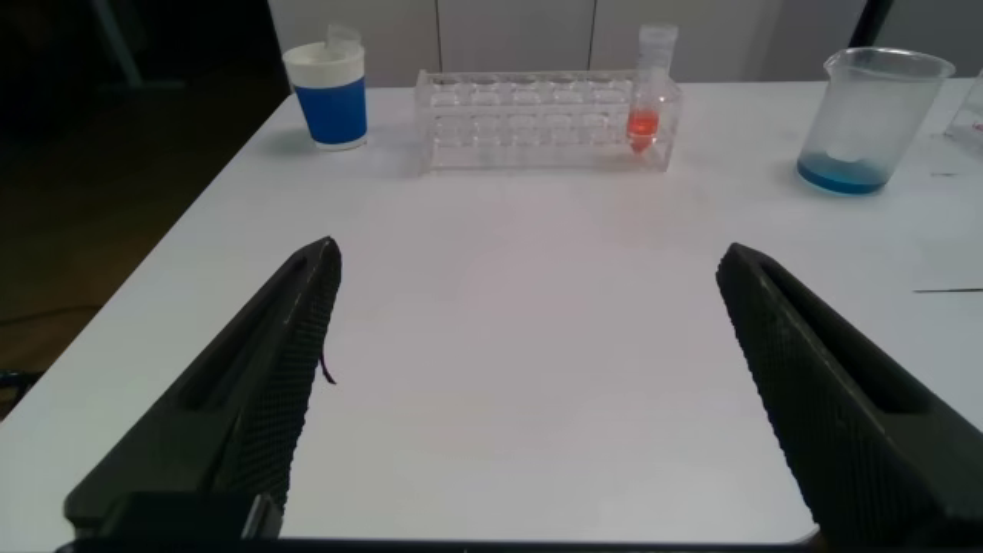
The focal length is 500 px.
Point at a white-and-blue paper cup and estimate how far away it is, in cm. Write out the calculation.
Pixel: (326, 63)
Opposite edges: (318, 43), (357, 145)
Span in the image = sqrt((357 - 318)^2 + (145 - 43)^2) = 109 px
Physical span ≈ 10.9 cm
Depth = focal length * physical span / span in the image = 500 * 10.9 / 109 = 50.0 cm
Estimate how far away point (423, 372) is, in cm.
29.0
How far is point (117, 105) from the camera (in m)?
2.722
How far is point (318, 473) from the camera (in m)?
0.243
